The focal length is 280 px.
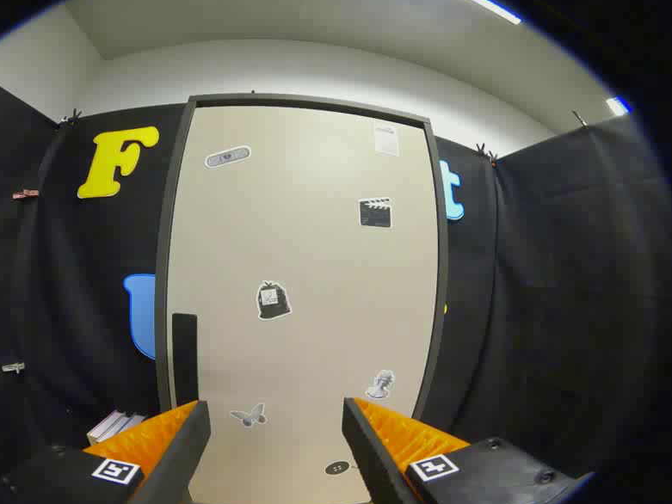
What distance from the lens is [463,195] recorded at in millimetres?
1031

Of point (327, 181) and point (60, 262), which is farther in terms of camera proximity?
point (60, 262)

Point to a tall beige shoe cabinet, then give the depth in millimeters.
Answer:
[306, 308], 324 millimeters

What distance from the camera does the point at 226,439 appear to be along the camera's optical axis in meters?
0.280

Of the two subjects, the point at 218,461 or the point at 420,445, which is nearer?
the point at 420,445

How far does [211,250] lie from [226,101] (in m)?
0.267

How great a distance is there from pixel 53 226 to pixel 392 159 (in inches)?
40.40

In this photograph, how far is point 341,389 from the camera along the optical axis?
0.324m

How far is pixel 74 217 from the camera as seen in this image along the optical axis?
625mm

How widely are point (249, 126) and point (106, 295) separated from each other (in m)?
0.724

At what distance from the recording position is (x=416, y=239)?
0.371 m

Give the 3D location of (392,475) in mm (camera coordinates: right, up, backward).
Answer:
(25, -83, -65)

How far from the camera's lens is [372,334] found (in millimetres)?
341

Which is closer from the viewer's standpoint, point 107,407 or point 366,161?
point 366,161

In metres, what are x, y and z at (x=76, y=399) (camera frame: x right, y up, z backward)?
(-0.849, -0.553, -0.505)

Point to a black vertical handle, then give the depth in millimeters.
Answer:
(184, 357), 286 millimeters

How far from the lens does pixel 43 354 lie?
476 mm

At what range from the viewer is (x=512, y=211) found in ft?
3.273

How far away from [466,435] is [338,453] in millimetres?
929
